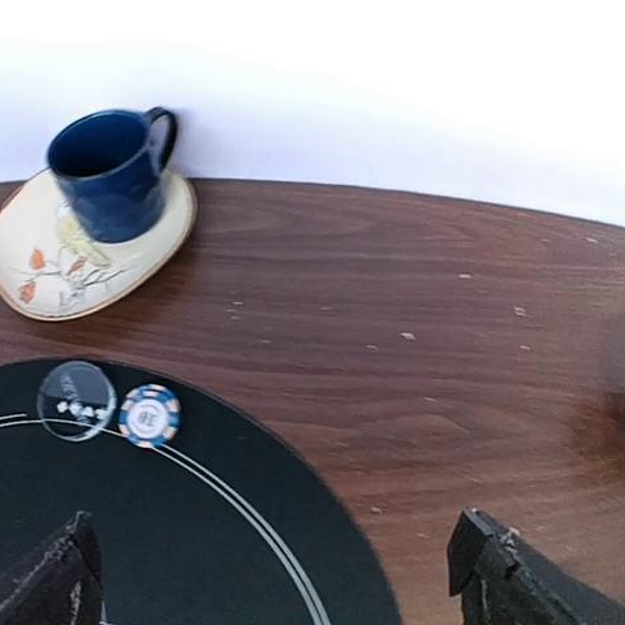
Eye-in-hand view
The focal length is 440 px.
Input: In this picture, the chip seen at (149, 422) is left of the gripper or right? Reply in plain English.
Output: Relative to the gripper, the chip seen at (149, 422) is on the left.
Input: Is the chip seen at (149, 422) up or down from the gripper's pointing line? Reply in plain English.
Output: To aim directly at the chip seen at (149, 422), the end effector must shift, in its own frame, down.
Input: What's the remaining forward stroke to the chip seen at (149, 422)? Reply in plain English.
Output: The approach depth from the fingertips to the chip seen at (149, 422) is about 0.166 m.
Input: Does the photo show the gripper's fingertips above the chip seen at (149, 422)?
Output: No.
